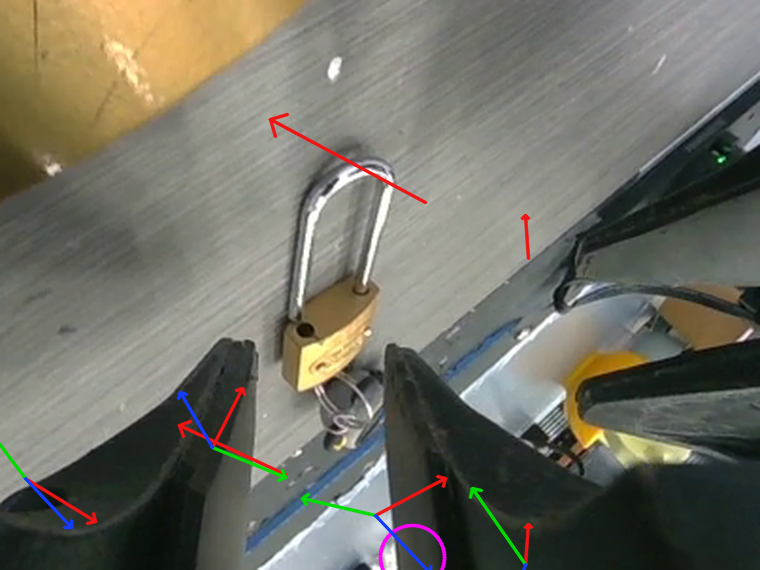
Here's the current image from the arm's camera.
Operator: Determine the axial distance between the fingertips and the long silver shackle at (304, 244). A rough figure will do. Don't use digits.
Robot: Three centimetres
